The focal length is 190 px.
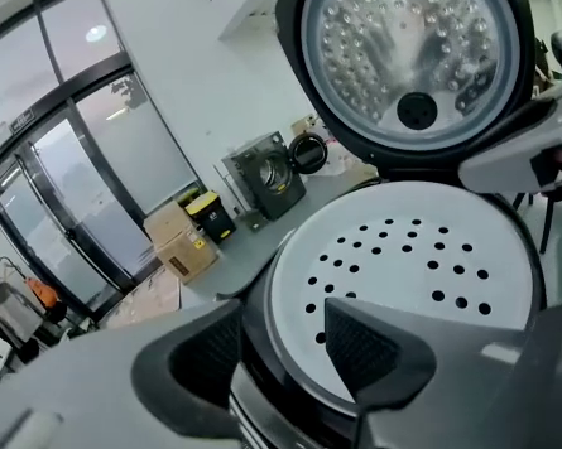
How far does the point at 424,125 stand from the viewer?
0.178 m

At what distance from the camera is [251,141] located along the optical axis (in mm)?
2171

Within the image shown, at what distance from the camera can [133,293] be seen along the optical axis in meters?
2.129

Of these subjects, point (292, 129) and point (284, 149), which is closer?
point (284, 149)

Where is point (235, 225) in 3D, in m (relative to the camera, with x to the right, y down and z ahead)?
(-0.607, 0.012, 2.509)

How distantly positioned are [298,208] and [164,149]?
1.920 m

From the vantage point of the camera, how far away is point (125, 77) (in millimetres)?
1585

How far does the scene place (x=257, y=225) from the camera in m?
2.272

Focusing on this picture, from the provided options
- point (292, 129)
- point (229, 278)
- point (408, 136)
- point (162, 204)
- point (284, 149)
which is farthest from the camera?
point (292, 129)

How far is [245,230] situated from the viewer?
7.594 feet

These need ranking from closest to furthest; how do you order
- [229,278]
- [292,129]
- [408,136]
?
[408,136], [229,278], [292,129]

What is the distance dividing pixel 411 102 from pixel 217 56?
9.630ft

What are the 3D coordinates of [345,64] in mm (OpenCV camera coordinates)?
(78, -189, 177)

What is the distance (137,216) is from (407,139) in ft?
9.192

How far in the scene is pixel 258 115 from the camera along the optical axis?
253.5 cm

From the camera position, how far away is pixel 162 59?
158.2 centimetres

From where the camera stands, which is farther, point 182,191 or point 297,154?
point 182,191

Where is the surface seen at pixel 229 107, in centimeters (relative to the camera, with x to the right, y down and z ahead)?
(-70.7, -158.0, 226.2)

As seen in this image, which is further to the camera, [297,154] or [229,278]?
[297,154]

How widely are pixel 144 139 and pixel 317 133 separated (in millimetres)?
2447

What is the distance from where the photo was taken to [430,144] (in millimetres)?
183

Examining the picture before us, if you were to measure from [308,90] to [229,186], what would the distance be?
1.952m

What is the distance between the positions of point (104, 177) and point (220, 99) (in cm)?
179.7
